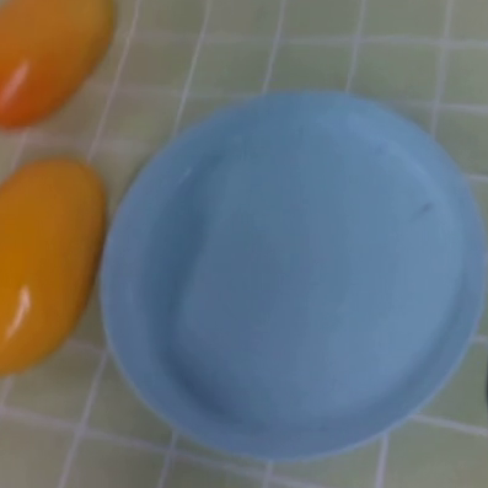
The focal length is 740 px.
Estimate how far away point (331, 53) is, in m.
0.437
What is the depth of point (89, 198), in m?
0.398
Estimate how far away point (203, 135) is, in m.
0.411
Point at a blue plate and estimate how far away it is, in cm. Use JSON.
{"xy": [295, 269], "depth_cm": 38.5}
